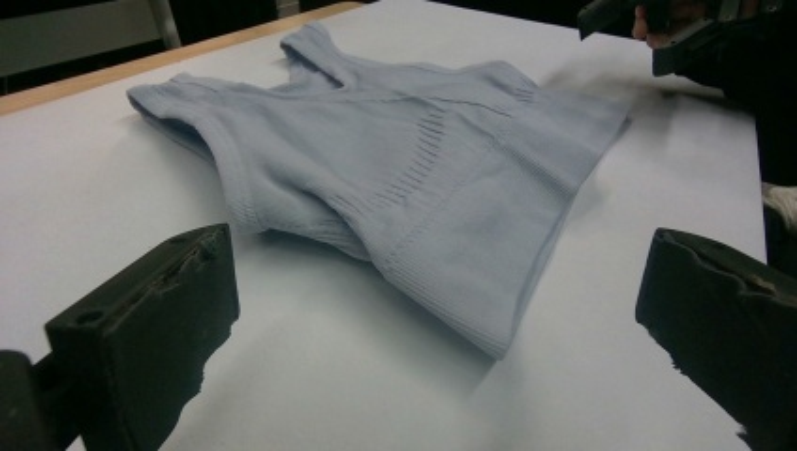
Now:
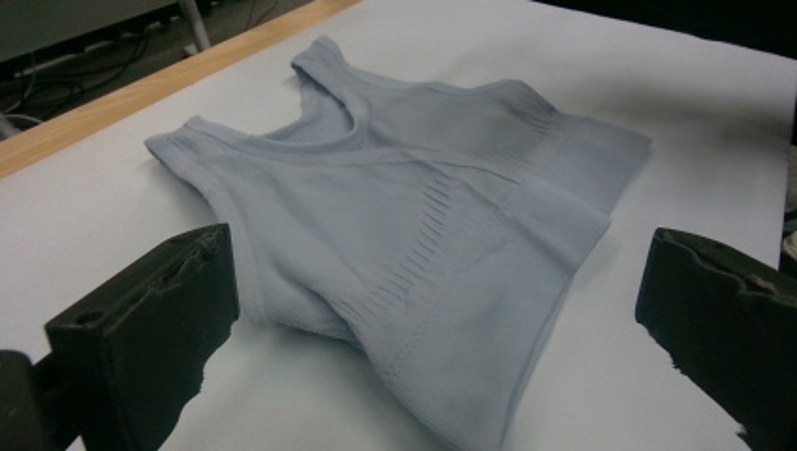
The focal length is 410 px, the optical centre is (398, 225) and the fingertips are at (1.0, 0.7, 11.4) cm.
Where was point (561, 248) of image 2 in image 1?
[556, 174]
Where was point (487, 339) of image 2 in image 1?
[490, 244]
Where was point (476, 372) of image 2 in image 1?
[480, 270]
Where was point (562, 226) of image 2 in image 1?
[557, 155]
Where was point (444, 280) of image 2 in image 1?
[443, 191]
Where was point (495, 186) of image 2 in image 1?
[489, 118]
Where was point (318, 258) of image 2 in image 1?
[311, 166]
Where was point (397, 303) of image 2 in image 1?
[395, 206]
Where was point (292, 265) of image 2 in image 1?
[283, 168]
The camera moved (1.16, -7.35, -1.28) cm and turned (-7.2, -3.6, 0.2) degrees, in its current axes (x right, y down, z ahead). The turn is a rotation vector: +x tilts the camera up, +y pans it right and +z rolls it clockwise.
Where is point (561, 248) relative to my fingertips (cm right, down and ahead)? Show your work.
Same point in image 1: (556, 174)
Lens distortion: small
Without the rotation = (556, 174) rotated by (7.2, 3.6, -0.2) degrees = (590, 118)
Shift in y = 118 − 248 = -130 px
Pixels from centre = 118 − 225 = -107 px
Depth = (focal length × move down − pixels from centre × move ahead) ÷ shift = (410 × (-7.35) − (-107) × (-1.28)) ÷ (-130) = (-3013.5 − 136.96) ÷ (-130) = -3150.46 ÷ (-130) = 24.2 cm
Right of the camera = (x − centre x) × depth ÷ focal length = (561 − 398) × 24.2 ÷ 410 = 9.6 cm
Down from the camera = (y − centre y) × depth ÷ focal length = (248 − 225) × 24.2 ÷ 410 = 1.4 cm
From the fingertips = (right, down, depth) − fingertips = (9.6, 1.4, 24.2) − (1.0, 0.7, 11.4) = (8.6, 0.7, 12.8) cm
Would closing now pinch that exact spot? no
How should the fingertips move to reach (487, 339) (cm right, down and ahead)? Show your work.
Same point in image 1: (490, 244)
Lens distortion: small
Without the rotation = (490, 244) rotated by (7.2, 3.6, -0.2) degrees = (518, 192)
Shift in y = 192 − 339 = -147 px
Pixels from centre = 192 − 225 = -33 px
Depth = (focal length × move down − pixels from centre × move ahead) ÷ shift = (410 × (-7.35) − (-33) × (-1.28)) ÷ (-147) = (-3013.5 − 42.24) ÷ (-147) = -3055.74 ÷ (-147) = 20.8 cm
Right of the camera = (x − centre x) × depth ÷ focal length = (487 − 398) × 20.8 ÷ 410 = 4.5 cm
Down from the camera = (y − centre y) × depth ÷ focal length = (339 − 225) × 20.8 ÷ 410 = 5.8 cm
From the fingertips = (right, down, depth) − fingertips = (4.5, 5.8, 20.8) − (1.0, 0.7, 11.4) = (3.5, 5.1, 9.4) cm
Would closing now pinch that exact spot? no
